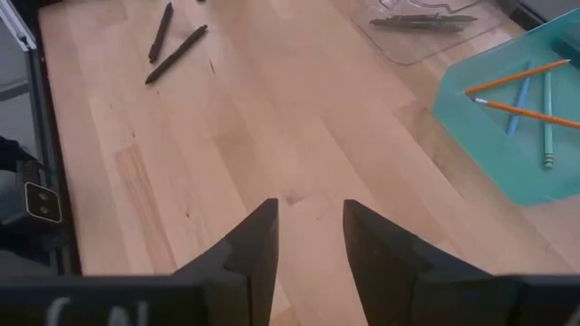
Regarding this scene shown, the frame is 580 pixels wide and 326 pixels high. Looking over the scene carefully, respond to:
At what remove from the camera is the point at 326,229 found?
337 mm

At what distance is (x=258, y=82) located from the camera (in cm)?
44.8

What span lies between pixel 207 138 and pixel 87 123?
18.6 cm

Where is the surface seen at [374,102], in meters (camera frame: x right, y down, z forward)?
(0.120, -0.086, 0.422)

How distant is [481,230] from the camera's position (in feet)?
1.076

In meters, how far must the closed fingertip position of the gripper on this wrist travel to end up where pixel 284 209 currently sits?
0.246

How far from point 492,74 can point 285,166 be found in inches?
13.18

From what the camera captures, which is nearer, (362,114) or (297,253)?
(297,253)

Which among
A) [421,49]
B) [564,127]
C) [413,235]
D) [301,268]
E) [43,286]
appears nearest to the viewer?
[43,286]

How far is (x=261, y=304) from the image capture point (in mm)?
70

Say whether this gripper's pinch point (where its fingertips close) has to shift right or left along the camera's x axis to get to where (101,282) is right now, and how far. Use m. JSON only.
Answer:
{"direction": "left", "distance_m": 0.032}

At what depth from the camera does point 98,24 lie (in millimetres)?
529

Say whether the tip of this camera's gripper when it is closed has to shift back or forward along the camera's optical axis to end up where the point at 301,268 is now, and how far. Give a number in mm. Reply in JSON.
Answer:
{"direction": "forward", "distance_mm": 208}

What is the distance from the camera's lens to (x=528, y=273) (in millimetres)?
304

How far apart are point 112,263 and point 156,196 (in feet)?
0.288

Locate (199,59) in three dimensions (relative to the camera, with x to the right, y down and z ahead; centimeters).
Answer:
(-14.9, -16.8, 47.7)

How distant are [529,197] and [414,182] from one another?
0.399 feet

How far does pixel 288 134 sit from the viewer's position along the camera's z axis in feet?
1.320

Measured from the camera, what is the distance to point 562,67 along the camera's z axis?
1.413 ft

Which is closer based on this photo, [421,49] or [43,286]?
[43,286]

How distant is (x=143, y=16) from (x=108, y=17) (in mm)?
68

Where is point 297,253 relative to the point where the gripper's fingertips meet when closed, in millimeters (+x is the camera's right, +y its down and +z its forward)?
(-3, 82, 217)

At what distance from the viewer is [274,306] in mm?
300

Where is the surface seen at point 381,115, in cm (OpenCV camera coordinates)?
(12.8, -6.6, 41.1)

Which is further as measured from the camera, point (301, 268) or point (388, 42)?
point (388, 42)

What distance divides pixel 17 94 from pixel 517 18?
0.813m

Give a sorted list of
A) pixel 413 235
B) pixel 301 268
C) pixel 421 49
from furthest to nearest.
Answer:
pixel 421 49 → pixel 301 268 → pixel 413 235
